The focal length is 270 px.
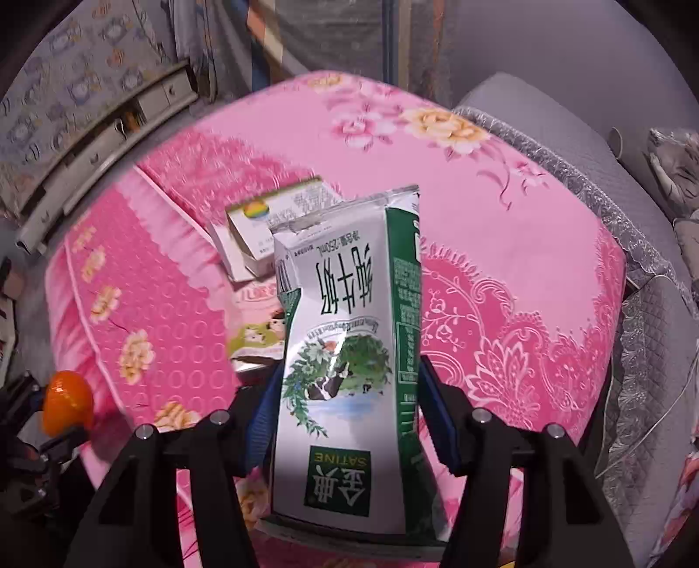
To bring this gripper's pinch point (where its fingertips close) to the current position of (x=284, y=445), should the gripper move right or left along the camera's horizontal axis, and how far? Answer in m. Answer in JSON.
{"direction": "left", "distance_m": 0.026}

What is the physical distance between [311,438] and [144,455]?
0.198 feet

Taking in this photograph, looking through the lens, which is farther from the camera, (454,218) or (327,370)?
(454,218)

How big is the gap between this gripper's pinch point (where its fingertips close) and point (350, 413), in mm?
40

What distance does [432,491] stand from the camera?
0.238 feet

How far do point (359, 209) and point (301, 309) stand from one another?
0.055 meters

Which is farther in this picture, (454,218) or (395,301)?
(454,218)

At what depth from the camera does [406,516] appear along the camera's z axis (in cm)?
6.4

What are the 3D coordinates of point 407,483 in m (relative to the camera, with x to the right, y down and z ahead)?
(0.019, 0.062, 0.073)

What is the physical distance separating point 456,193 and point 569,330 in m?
0.186

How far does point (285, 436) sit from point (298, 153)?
0.307 m

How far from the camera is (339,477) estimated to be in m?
0.079

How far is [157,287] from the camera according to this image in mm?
215

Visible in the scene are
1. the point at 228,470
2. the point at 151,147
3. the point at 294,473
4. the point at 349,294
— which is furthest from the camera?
the point at 151,147

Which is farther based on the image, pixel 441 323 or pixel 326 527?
pixel 441 323

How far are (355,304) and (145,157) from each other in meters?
0.486

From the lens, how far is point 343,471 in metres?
0.080

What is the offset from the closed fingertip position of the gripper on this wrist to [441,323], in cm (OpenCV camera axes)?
(7.1, -1.6, 7.3)

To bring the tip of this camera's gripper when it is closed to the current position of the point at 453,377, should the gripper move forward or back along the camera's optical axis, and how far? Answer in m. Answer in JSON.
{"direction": "forward", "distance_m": 0.053}

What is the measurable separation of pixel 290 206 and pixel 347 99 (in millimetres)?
307

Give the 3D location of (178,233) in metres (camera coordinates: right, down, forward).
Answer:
(-0.187, -0.069, 0.243)

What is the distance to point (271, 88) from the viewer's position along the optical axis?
0.404 meters

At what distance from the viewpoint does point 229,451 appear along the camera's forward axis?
0.064 meters

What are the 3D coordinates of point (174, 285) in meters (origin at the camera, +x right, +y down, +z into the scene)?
(-0.166, -0.011, 0.216)

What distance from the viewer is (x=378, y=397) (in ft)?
0.284

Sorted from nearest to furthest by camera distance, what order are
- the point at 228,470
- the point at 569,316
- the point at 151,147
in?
the point at 228,470 → the point at 569,316 → the point at 151,147

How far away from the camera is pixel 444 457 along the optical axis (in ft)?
0.231
